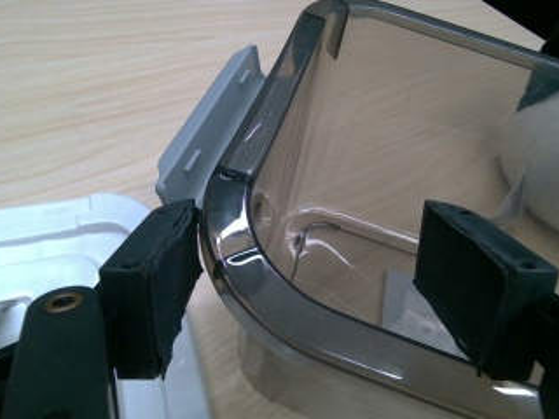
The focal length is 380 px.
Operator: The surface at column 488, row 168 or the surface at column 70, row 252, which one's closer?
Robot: The surface at column 70, row 252.
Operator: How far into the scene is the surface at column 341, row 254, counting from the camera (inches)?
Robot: 9.6 in.
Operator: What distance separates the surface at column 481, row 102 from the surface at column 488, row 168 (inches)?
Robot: 1.7 in.
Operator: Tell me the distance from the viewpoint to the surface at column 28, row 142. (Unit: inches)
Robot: 9.8 in.
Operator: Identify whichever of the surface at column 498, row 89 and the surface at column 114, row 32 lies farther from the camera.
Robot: The surface at column 114, row 32.
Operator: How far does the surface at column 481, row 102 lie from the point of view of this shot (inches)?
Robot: 8.4 in.
